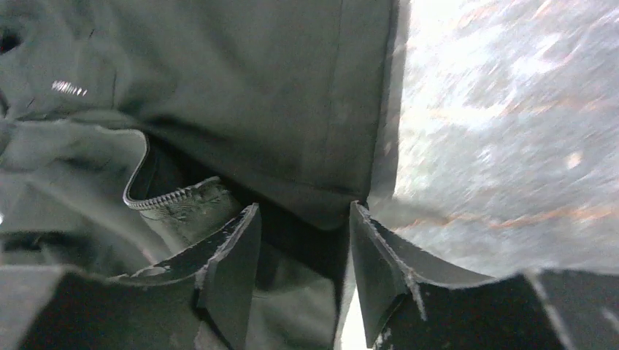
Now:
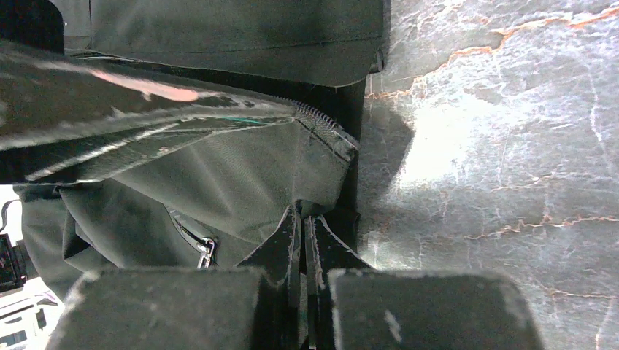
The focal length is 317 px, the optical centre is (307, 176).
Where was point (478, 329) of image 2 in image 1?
on the gripper
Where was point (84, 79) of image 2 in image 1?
moved
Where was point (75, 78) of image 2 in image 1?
moved
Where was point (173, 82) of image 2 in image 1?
moved
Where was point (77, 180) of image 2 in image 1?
moved
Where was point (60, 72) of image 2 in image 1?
moved
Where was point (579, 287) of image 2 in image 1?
out of view
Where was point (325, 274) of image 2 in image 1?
on the gripper
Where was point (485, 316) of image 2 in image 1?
on the gripper
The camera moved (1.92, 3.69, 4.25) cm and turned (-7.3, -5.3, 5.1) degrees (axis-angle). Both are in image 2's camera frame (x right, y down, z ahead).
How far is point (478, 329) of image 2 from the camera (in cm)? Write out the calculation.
In image 1: it moves with the camera, so can't triangulate
Depth by eye ≈ 3.0 cm
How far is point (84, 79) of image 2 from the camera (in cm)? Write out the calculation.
In image 1: it moved, so can't triangulate
Depth by eye ≈ 6.3 cm
